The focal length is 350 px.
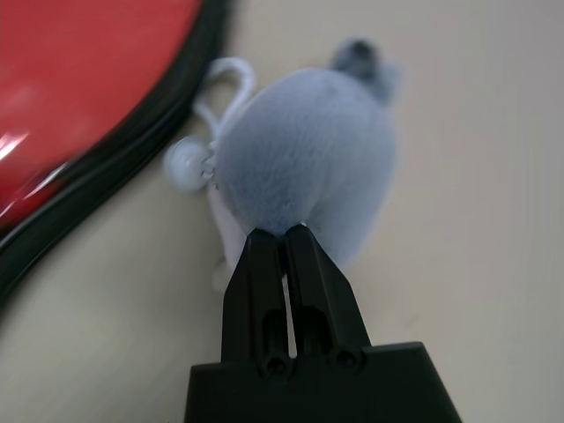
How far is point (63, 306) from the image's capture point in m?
0.152

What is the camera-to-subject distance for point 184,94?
0.158 meters

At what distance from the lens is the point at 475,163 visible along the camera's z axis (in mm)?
232

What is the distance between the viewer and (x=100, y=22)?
14.3 centimetres

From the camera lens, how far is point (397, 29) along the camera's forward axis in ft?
0.642

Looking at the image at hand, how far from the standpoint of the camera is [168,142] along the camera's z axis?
6.44 inches

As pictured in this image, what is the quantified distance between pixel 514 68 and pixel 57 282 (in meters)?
0.299

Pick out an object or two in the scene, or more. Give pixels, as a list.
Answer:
- white cord (216, 98)
- grey plush charm (304, 154)

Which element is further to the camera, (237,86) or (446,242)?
(446,242)

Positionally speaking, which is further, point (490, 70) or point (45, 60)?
point (490, 70)

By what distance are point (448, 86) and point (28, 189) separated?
0.233 metres

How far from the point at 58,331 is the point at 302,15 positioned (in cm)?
19.0

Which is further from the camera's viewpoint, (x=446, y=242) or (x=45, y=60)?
(x=446, y=242)

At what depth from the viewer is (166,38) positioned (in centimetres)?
15.2

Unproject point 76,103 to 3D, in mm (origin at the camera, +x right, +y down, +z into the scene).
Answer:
(-84, -45, 143)

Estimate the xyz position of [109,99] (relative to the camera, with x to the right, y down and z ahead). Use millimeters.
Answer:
(-72, -48, 147)

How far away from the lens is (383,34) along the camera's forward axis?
0.633ft
